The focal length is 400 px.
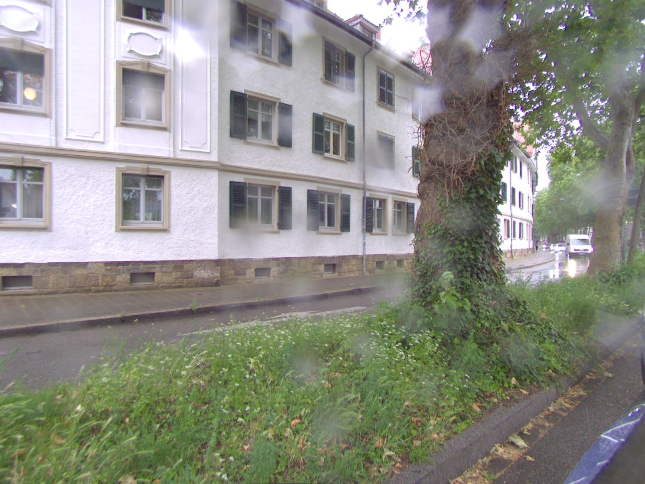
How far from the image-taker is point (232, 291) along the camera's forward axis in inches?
446

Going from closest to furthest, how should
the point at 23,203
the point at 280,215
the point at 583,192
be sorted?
1. the point at 23,203
2. the point at 280,215
3. the point at 583,192

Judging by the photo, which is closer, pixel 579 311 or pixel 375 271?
pixel 579 311

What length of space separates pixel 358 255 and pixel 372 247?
45.2 inches

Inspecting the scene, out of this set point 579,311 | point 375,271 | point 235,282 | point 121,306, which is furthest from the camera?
point 375,271

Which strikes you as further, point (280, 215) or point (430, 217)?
point (280, 215)

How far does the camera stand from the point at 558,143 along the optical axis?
20.0 m

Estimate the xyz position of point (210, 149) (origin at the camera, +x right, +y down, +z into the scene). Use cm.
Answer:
(-356, -283, 1247)

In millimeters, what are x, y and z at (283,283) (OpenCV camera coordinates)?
(-1396, 1401, 14046)

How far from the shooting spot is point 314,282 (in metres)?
14.1

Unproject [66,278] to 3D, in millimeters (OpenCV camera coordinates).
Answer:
(-7023, 954, 10507)

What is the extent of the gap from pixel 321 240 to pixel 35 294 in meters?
9.70

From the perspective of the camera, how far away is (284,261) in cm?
1457

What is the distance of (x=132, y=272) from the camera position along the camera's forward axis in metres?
11.4

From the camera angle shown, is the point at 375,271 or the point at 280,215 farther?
the point at 375,271

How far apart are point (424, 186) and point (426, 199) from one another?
16 cm

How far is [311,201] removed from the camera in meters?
15.4

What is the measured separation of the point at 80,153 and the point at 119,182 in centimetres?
124

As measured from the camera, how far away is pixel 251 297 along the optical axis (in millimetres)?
10483

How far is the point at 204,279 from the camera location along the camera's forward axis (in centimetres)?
1231

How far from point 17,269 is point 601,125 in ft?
54.9

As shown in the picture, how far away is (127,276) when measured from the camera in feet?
37.0

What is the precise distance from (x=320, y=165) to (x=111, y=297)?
29.9 ft
